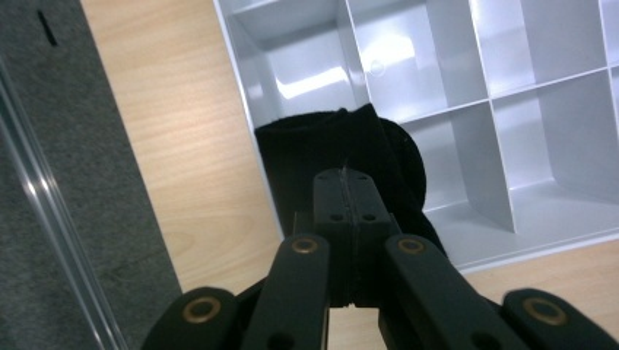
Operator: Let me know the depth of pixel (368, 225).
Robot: About 7.8 centimeters
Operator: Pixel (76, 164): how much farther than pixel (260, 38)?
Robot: About 66.2 centimeters
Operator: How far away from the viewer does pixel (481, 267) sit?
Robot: About 15.4 centimeters
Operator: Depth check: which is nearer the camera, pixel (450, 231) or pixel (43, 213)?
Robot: Pixel (450, 231)
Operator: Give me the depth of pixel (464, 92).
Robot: About 18.9 centimeters
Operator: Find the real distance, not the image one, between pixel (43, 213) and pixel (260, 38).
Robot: About 99.9 centimeters
